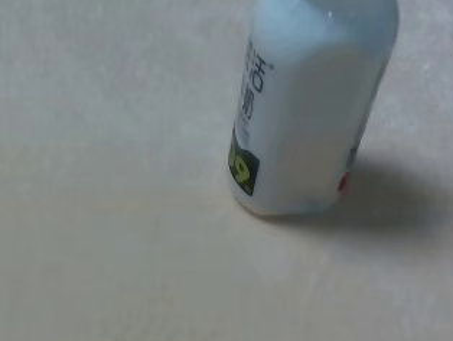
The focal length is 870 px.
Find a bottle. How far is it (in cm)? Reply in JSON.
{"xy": [309, 85], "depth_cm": 34.7}
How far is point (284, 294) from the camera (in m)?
0.39
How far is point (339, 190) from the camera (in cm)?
41.2
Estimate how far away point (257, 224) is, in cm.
41.4
